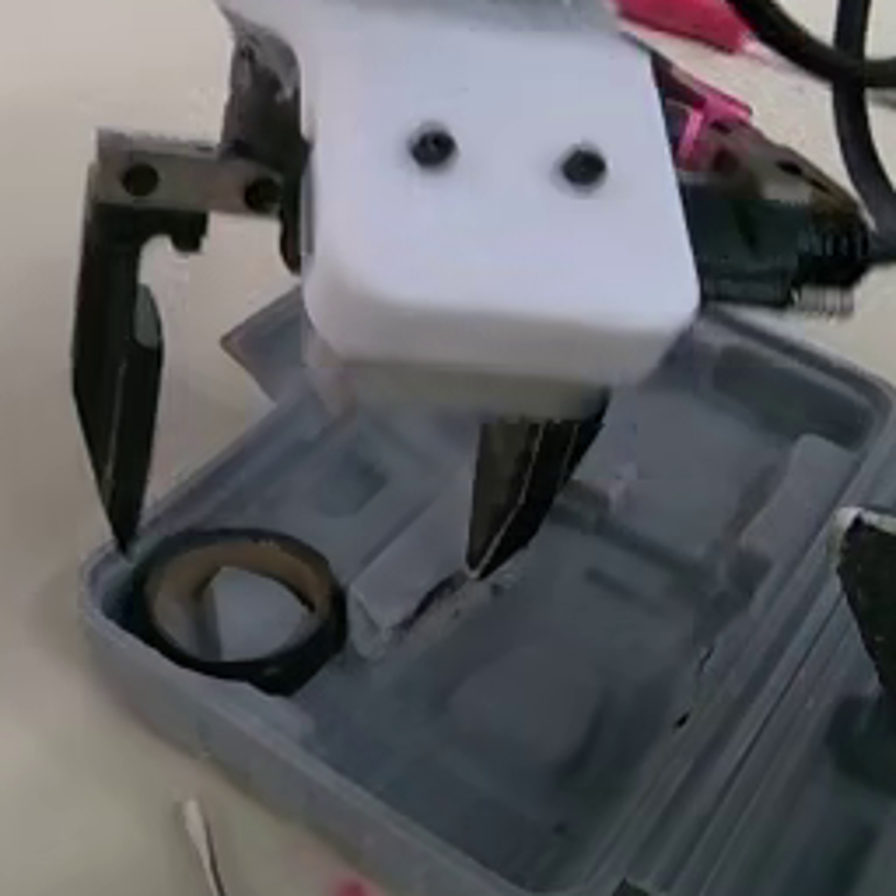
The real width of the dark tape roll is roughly 0.045 m.
